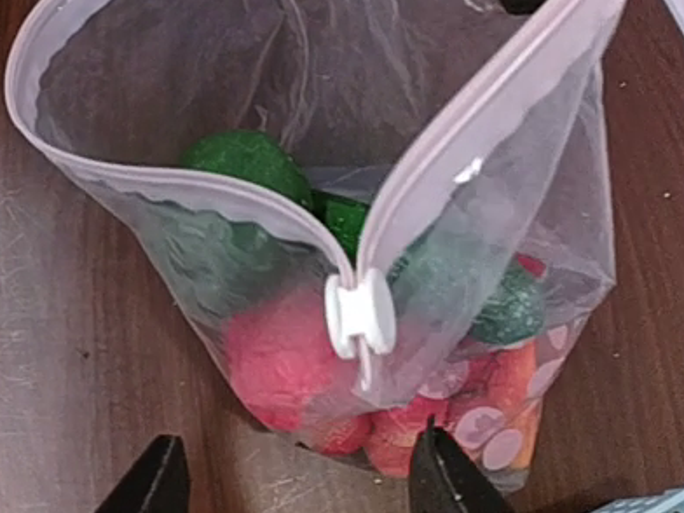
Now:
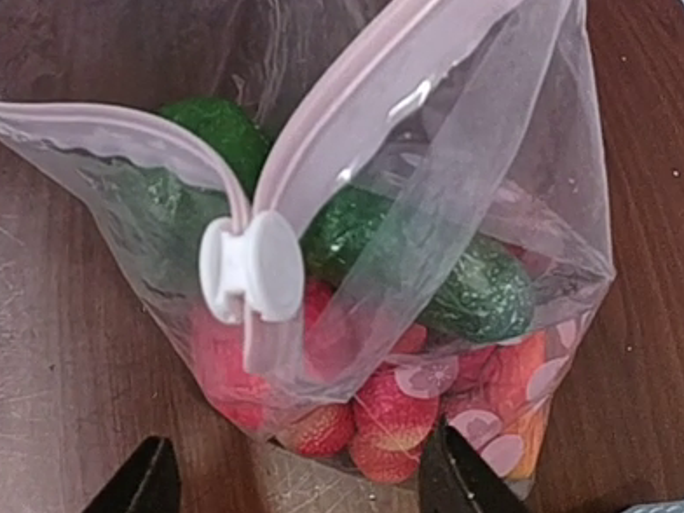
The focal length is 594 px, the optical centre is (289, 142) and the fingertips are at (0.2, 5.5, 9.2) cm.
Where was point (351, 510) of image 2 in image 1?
[360, 493]
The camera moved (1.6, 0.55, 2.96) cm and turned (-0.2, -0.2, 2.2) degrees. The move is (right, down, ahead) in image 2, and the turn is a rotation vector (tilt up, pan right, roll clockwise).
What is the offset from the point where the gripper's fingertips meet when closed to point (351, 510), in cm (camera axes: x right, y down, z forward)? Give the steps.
Same point in image 1: (360, 493)
Lens distortion: too large to triangulate
Depth by eye ≈ 26.8 cm
Right of the camera ≈ 3.2 cm
Down from the camera ≈ 19.2 cm
From the fingertips = (right, down, depth) − fingertips = (3.2, 19.2, 26.8) − (0.2, 5.5, 9.2) = (3.0, 13.7, 17.6) cm
Between the fingers? no
